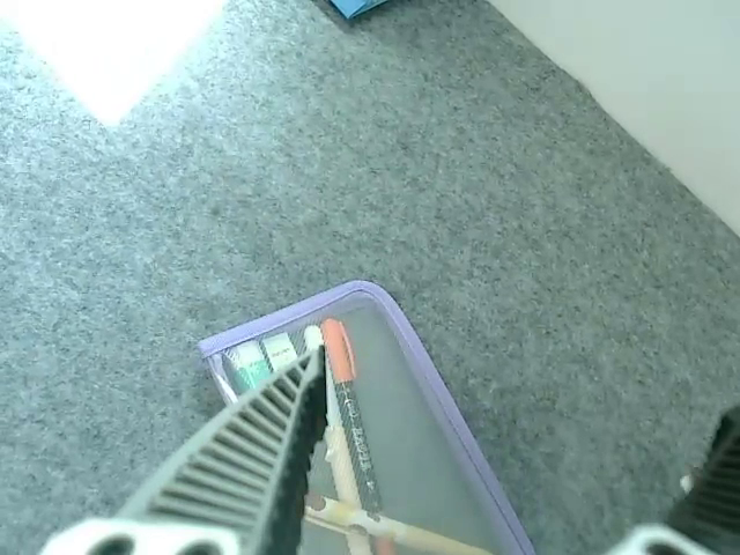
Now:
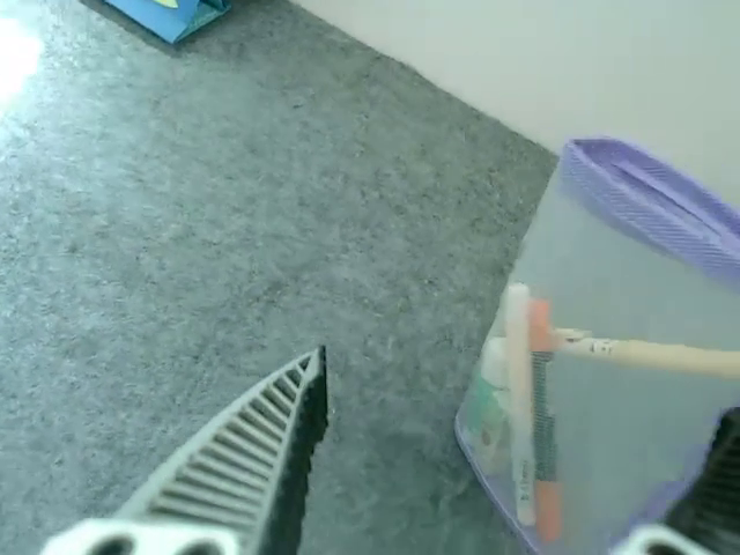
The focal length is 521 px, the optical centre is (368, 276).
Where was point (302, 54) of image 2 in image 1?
[476, 54]
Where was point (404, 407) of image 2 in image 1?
[490, 458]
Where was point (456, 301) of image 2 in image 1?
[571, 359]
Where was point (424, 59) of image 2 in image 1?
[605, 85]
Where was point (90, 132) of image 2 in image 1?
[255, 96]
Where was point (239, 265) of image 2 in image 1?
[365, 267]
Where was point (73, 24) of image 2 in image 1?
out of view
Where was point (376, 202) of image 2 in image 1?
[513, 232]
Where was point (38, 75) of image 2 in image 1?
[217, 28]
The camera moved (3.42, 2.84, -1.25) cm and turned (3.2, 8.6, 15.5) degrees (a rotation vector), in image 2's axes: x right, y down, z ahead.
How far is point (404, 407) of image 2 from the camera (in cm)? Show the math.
Same point in image 1: (490, 458)
Lens distortion: small
Without the rotation = (490, 458) rotated by (-3.2, -8.6, -15.5) degrees = (459, 456)
Parallax in x = 459 - 404 = 55 px
Pixels from centre = 459 - 368 = 91 px
Depth = (focal length · move right - pixels from centre · move ahead) / parallax = (521 · 3.42 - 91 · (-1.25)) / 55 = (1781.82 - (-113.75)) / 55 = 1895.57 / 55 = 34.5 cm
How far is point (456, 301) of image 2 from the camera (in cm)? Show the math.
Same point in image 1: (571, 359)
Lens distortion: small
Without the rotation = (571, 359) rotated by (-3.2, -8.6, -15.5) degrees = (505, 339)
Parallax in x = 505 - 456 = 49 px
Pixels from centre = 505 - 368 = 137 px
Depth = (focal length · move right - pixels from centre · move ahead) / parallax = (521 · 3.42 - 137 · (-1.25)) / 49 = (1781.82 - (-171.25)) / 49 = 1953.07 / 49 = 39.9 cm
